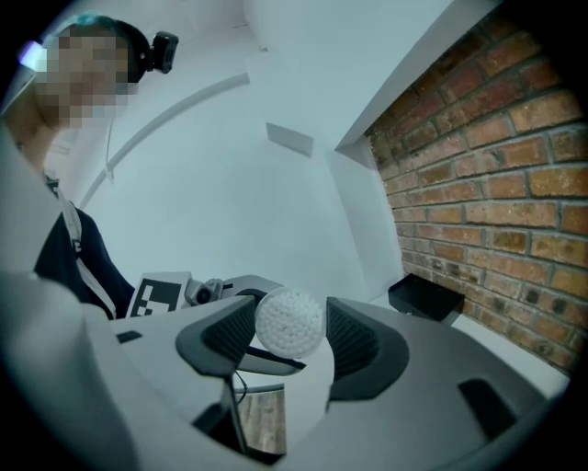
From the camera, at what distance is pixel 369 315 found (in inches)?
2.47

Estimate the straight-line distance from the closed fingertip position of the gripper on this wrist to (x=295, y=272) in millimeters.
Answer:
593

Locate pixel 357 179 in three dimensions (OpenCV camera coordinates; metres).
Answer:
(0.261, -0.216, 0.508)

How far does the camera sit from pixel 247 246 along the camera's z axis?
66.1cm

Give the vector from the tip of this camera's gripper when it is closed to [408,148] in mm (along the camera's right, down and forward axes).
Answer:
(365, -317, 208)

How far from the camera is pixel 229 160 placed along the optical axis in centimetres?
61.9

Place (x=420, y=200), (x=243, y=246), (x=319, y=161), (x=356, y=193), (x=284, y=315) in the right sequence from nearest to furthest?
1. (x=284, y=315)
2. (x=420, y=200)
3. (x=356, y=193)
4. (x=319, y=161)
5. (x=243, y=246)

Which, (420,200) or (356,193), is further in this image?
(356,193)

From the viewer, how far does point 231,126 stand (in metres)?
0.600

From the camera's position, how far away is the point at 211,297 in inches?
5.19

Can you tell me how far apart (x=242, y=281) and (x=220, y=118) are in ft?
2.955

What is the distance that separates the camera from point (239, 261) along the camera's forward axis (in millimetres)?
666

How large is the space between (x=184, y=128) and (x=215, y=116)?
0.217m

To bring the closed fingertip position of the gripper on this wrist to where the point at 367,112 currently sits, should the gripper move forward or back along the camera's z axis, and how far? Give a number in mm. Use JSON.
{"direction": "forward", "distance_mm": 169}

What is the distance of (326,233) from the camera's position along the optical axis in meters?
0.668

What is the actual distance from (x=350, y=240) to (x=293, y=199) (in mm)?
323

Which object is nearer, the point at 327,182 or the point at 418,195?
the point at 418,195

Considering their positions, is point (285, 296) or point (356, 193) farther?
point (356, 193)

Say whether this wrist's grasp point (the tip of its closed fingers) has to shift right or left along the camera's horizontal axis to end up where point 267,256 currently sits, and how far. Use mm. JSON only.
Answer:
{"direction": "left", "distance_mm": 119}

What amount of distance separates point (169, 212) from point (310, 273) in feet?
2.813

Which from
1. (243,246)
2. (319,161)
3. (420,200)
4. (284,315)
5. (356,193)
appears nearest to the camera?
(284,315)

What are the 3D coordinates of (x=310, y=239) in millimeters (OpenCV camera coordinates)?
(82, 31, 669)

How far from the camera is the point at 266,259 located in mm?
670

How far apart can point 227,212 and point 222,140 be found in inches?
15.69

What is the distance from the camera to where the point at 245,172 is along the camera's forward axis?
629 mm

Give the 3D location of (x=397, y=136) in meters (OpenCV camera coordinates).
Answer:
(0.339, -0.315, 0.331)

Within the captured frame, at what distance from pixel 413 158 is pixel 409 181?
0.080m
